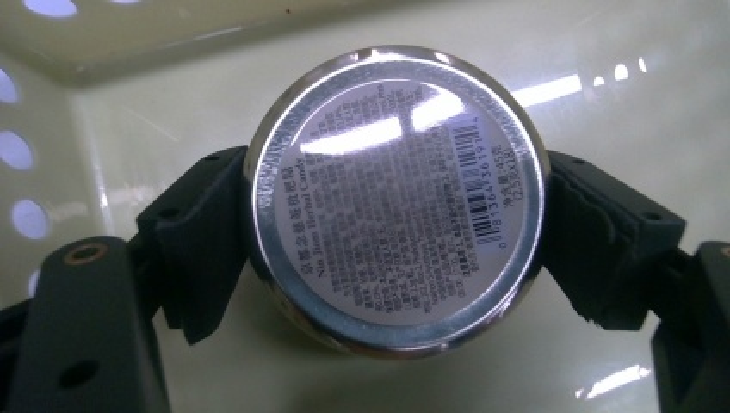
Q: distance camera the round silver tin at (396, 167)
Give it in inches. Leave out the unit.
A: 2.7
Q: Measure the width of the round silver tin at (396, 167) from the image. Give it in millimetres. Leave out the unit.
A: 55
